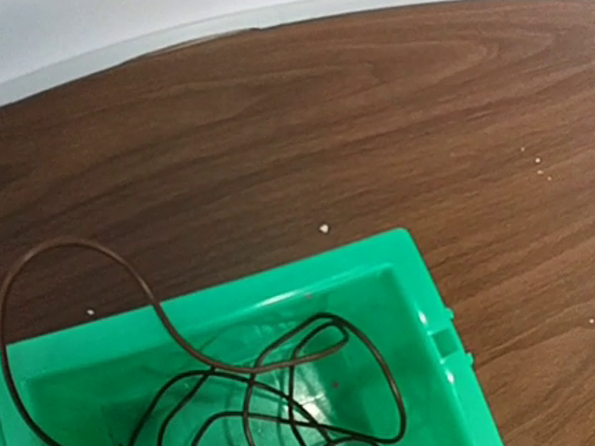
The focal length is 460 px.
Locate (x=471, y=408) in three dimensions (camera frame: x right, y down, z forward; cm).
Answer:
(4.6, 4.9, 11.1)

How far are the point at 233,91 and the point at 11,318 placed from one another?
0.159 metres

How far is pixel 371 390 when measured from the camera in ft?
0.536

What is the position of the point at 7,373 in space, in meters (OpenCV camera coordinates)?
(-0.070, 0.036, 0.093)

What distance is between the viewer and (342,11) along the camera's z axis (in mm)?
294

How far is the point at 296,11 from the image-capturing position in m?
0.292

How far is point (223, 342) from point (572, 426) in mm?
180

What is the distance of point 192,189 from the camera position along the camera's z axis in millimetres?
214

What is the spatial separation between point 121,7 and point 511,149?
24.9cm

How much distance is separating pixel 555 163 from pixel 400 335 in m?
0.195

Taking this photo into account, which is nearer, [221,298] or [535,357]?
[221,298]

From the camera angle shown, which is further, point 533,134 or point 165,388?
point 533,134

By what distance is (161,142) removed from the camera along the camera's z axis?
0.731 feet

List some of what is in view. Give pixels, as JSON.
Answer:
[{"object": "coiled brown cable", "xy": [251, 416]}]

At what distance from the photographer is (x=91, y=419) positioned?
0.143 metres

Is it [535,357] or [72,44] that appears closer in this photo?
[535,357]

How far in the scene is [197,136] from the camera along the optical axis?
22.7 centimetres

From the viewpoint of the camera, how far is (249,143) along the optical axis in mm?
228
